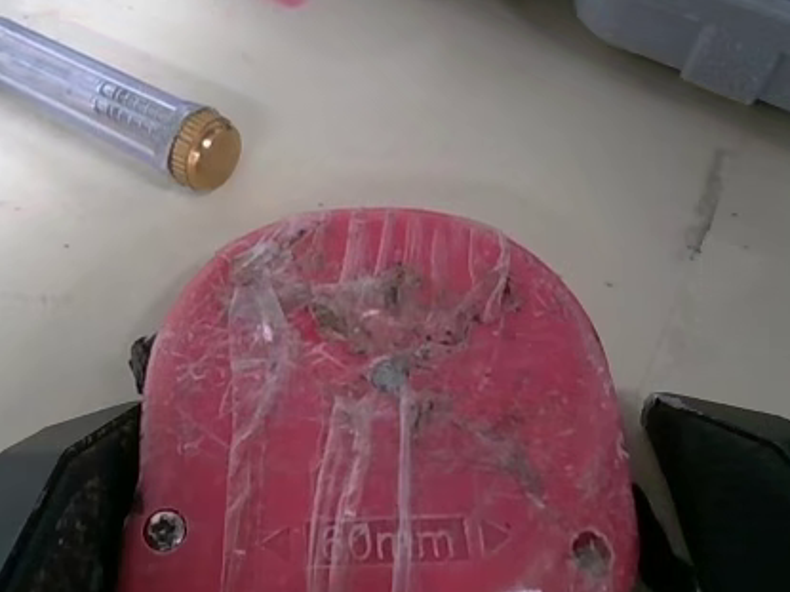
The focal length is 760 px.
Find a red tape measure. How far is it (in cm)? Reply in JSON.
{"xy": [370, 436], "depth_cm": 8.1}
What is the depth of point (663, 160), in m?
0.13
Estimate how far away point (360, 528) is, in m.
0.07
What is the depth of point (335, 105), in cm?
13.2
